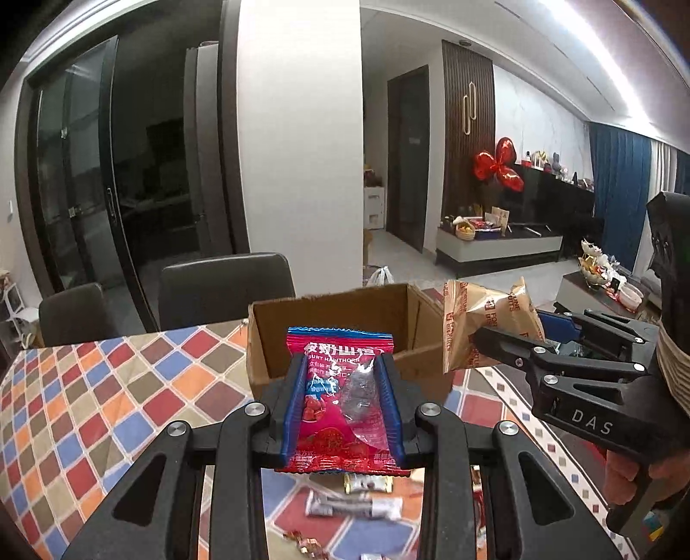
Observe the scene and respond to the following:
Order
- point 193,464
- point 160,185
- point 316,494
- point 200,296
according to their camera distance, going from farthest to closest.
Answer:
point 160,185 → point 200,296 → point 316,494 → point 193,464

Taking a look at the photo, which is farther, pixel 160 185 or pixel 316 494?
pixel 160 185

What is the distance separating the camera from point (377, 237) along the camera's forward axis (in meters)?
3.289

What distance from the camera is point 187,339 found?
497mm

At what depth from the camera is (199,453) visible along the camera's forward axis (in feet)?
0.215

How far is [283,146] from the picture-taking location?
3.443ft

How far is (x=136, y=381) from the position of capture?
378mm

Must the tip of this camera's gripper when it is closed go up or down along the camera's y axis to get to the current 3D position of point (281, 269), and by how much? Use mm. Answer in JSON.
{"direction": "up", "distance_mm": 93}

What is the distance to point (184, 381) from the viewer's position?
394 millimetres

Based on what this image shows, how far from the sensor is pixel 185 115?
995 mm

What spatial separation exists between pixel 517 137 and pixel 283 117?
2.597 m

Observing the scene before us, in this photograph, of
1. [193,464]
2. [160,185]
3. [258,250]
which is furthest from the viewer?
[160,185]

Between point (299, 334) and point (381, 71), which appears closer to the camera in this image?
point (299, 334)

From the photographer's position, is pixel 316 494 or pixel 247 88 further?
pixel 247 88

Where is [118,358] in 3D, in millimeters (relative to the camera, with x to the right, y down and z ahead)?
(-500, 146, 424)

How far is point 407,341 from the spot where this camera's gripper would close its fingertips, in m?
0.302

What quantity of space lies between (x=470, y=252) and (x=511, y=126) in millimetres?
1590

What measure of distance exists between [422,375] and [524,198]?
3127 mm

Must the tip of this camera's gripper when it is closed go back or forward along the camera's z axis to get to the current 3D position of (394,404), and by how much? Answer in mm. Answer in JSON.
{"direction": "back", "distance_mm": 39}

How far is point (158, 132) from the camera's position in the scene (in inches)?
56.73

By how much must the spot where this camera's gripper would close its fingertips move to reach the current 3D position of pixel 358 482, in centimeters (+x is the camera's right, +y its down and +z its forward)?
(2.0, 18.7, 12.3)

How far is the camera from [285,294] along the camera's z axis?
0.633 meters

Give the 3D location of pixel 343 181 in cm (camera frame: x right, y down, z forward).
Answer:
(1.1, -54.5, 121.4)

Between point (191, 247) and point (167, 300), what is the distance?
64.54 inches

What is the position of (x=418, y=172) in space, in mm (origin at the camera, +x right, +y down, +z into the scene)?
(847, -1332, 2626)

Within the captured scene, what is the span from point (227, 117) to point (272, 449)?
1266 millimetres

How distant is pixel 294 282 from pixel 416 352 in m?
1.203
